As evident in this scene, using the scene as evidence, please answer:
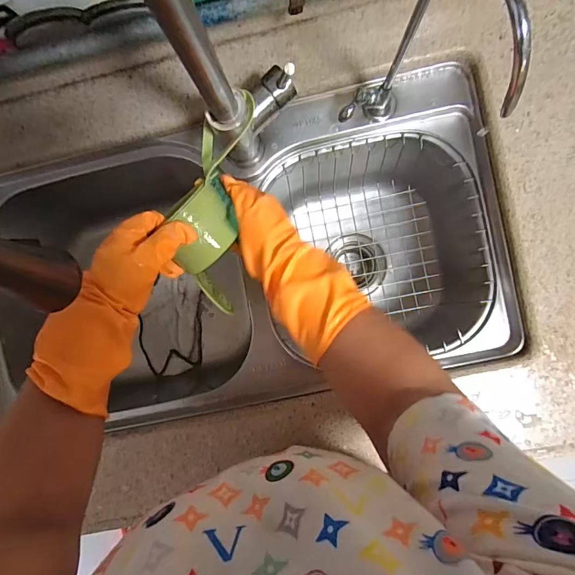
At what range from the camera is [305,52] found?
49.7cm

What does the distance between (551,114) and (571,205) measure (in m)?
0.110

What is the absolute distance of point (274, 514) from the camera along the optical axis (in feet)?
0.738

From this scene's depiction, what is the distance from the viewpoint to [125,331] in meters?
0.355

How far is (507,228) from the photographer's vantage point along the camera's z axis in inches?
19.02

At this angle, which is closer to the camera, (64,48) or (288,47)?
(64,48)

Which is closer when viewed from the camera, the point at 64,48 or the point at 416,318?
the point at 64,48

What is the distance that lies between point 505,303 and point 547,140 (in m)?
0.199

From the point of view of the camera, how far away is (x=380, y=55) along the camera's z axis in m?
0.491

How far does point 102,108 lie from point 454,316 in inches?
23.47

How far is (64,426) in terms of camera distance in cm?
29.5

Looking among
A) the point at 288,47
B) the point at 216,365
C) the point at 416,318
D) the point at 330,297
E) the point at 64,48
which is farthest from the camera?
the point at 216,365

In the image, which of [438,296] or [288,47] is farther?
[438,296]

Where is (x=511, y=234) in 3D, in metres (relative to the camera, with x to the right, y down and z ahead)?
(0.273, -0.063, 0.480)

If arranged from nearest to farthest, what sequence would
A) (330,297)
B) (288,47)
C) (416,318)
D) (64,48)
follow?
1. (330,297)
2. (64,48)
3. (288,47)
4. (416,318)

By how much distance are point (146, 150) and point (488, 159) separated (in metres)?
0.442

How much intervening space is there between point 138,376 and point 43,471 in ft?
1.332

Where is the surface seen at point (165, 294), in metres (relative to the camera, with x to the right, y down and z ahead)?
(-0.229, 0.014, 0.714)

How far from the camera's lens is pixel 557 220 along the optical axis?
1.540ft

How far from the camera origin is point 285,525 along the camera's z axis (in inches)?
8.55

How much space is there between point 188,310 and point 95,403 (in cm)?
38.4

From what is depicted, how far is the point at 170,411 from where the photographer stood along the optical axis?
0.506 meters

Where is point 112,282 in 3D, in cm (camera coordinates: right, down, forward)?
(-16.0, -0.4, 34.8)
